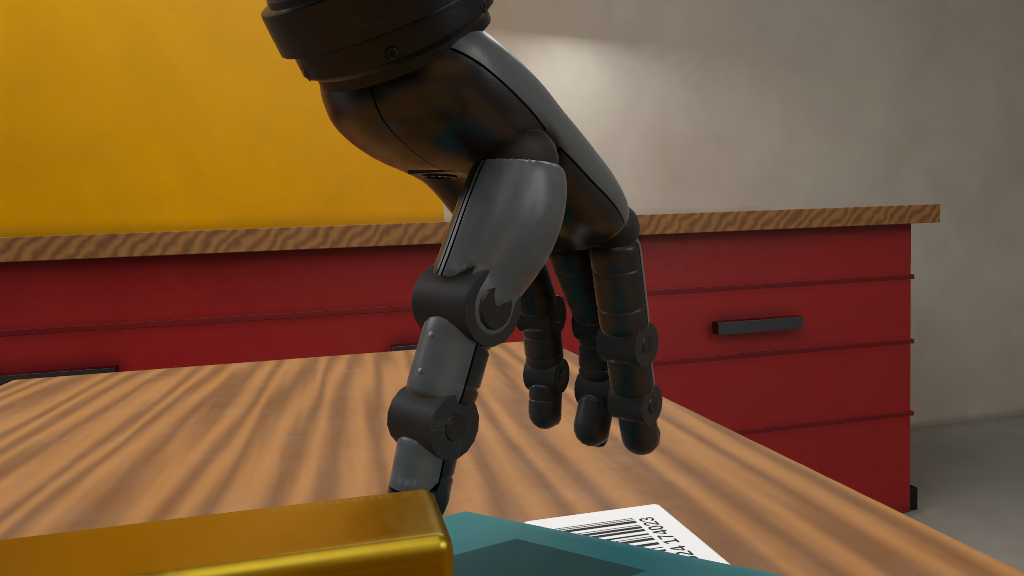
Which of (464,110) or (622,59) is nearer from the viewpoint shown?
(464,110)

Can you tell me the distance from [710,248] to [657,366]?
40.5cm

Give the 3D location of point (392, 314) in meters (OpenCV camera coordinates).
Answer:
(-0.339, 0.075, 2.066)

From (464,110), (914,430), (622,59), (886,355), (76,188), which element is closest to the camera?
(464,110)

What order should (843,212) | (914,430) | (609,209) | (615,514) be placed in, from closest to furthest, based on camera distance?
(609,209) < (615,514) < (843,212) < (914,430)

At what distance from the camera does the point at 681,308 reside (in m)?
2.27

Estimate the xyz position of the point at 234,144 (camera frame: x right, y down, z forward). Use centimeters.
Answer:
(-80.9, -41.8, 212.4)

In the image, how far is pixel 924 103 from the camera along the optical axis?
342.7cm

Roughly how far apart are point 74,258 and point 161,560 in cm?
201.0

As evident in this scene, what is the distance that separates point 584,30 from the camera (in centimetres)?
301.7

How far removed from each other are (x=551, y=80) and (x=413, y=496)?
9.943ft

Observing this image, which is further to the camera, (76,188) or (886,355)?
(886,355)

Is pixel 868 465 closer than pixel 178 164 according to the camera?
No

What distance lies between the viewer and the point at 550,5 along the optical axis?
117.20 inches

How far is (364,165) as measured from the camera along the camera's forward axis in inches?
87.19

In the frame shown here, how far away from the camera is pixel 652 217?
2.16 meters

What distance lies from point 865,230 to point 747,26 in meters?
1.24

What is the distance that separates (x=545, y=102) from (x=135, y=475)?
0.58 m

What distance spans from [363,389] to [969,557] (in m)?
0.70

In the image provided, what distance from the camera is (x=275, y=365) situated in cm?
115.3

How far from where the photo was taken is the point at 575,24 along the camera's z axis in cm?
300.7

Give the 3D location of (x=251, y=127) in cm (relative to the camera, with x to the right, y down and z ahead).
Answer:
(-76.2, -47.0, 213.2)

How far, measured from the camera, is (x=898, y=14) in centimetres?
336.2
